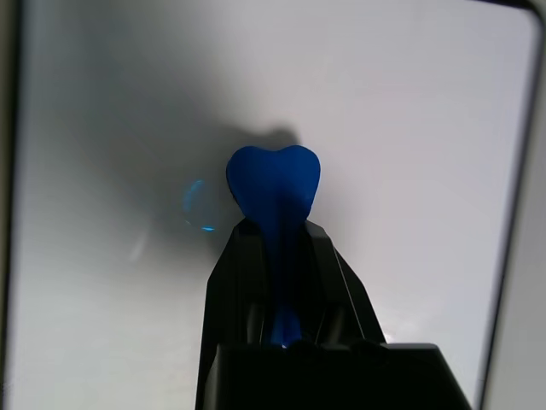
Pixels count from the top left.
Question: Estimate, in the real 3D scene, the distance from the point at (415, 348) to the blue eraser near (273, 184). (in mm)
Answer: About 76 millimeters.

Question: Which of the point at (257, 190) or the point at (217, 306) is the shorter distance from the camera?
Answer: The point at (217, 306).

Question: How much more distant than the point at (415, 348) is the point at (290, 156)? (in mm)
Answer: About 64 millimeters.

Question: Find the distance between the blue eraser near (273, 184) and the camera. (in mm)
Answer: About 128 millimeters.

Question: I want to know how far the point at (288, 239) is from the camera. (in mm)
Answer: About 124 millimeters.

